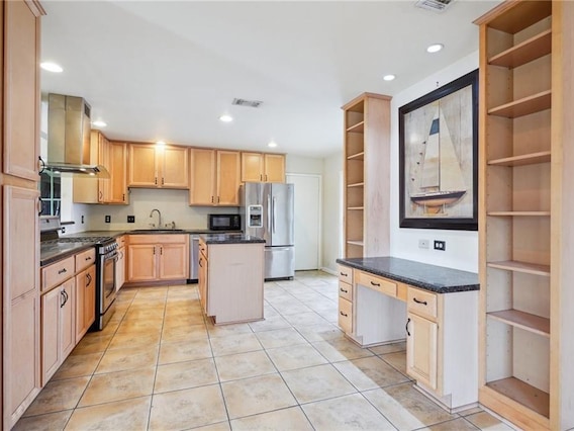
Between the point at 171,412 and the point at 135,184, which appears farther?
the point at 135,184

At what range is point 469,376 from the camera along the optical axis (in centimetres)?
198

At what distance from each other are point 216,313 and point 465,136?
2.92 m

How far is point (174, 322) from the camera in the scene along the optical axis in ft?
11.8

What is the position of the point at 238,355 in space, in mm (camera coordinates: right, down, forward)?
(-410, 1200, 2763)

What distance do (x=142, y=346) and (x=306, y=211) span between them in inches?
172

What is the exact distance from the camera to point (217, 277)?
3.54 meters

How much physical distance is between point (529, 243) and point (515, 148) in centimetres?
62

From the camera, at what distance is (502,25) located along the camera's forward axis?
1.98 meters

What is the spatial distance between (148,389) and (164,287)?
3.25 m

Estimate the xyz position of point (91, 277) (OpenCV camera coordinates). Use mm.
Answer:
(-1930, 614, 3227)

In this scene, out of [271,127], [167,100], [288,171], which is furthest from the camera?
[288,171]

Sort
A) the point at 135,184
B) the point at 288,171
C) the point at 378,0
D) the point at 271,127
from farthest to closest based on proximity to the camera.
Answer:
the point at 288,171 → the point at 135,184 → the point at 271,127 → the point at 378,0

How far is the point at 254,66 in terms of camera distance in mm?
2685

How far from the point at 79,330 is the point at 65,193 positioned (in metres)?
2.37

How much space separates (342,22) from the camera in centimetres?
207

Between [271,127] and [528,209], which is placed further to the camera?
[271,127]

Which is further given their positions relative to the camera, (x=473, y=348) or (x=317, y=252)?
(x=317, y=252)

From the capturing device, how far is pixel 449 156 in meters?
2.55

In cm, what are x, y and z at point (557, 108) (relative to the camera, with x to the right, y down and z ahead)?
(137, -54, 158)

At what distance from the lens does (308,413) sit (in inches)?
76.5

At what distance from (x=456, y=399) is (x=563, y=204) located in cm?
128

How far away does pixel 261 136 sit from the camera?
503 centimetres
